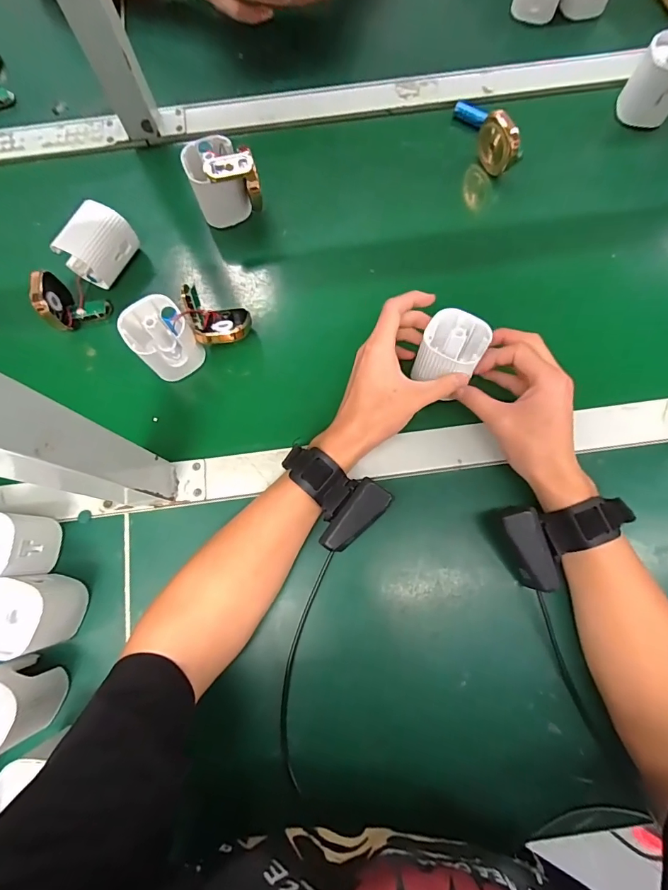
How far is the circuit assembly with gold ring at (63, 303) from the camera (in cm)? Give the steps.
Endpoints: (29, 276), (110, 316)
Physical span ≈ 9.2 cm
Span in the image = sqrt((110 - 29)^2 + (316 - 276)^2) = 90 px
Focal length ≈ 420 px
Distance from the camera = focal length * physical span / span in the image = 420 * 9.2 / 90 = 42.9 cm
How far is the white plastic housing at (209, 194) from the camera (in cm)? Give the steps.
Endpoints: (201, 138), (231, 227)
Physical span ≈ 10.0 cm
Span in the image = sqrt((231 - 201)^2 + (227 - 138)^2) = 94 px
Distance from the camera = focal length * physical span / span in the image = 420 * 10.0 / 94 = 44.7 cm
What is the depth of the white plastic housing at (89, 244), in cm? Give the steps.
Endpoints: (68, 221), (126, 266)
Physical span ≈ 7.7 cm
Span in the image = sqrt((126 - 68)^2 + (266 - 221)^2) = 73 px
Distance from the camera = focal length * physical span / span in the image = 420 * 7.7 / 73 = 44.3 cm
